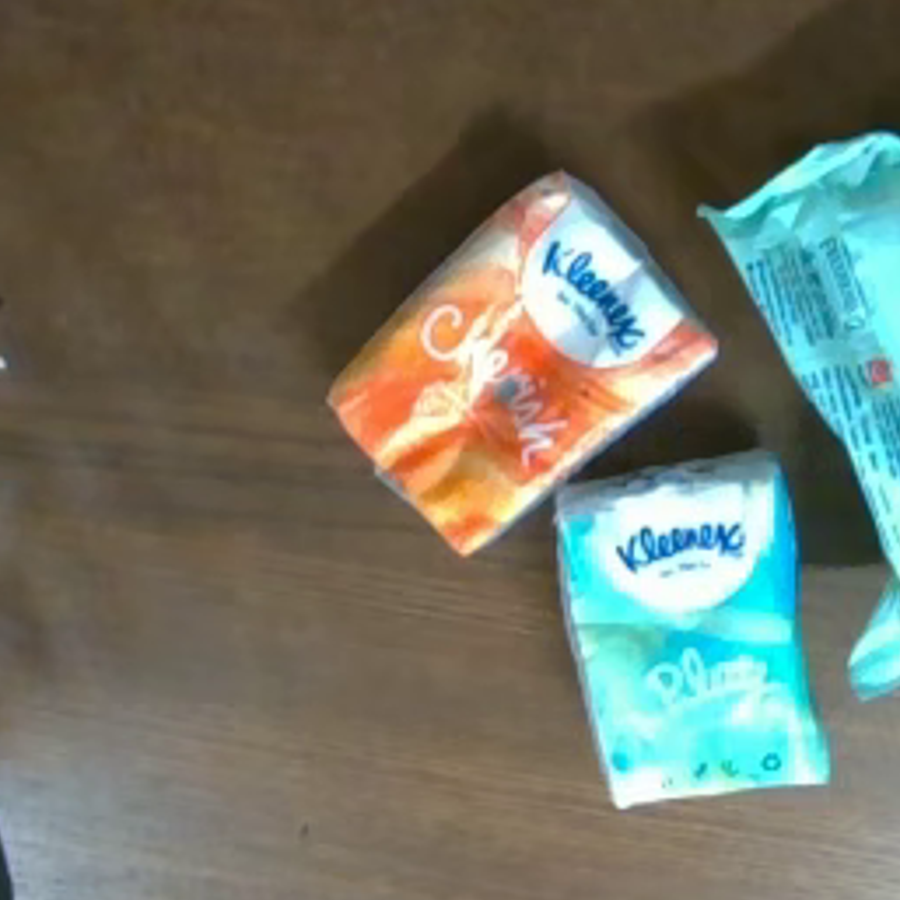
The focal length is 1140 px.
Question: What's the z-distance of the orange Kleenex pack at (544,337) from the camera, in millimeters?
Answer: Around 251 millimeters.

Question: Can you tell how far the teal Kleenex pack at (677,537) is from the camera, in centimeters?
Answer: Approximately 25.1 centimeters.

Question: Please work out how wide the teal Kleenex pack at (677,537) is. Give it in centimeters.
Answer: Probably around 5.0 centimeters.

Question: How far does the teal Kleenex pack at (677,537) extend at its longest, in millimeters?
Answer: close to 75 millimeters

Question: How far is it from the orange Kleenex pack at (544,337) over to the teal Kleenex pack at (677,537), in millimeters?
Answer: Roughly 53 millimeters in a straight line.

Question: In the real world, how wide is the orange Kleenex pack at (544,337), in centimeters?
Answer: I'd say 5.3 centimeters.

